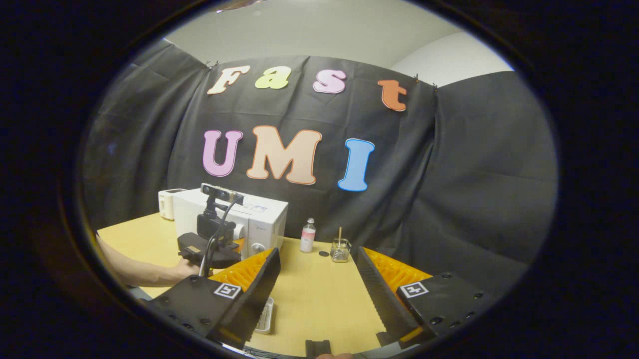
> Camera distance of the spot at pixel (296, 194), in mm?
811
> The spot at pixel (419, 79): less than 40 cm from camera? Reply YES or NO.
NO.
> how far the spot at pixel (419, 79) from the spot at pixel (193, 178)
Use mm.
1671
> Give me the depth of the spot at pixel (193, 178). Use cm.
78.4
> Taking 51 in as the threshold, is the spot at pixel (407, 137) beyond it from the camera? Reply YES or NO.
NO.
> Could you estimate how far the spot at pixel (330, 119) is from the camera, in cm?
76.7
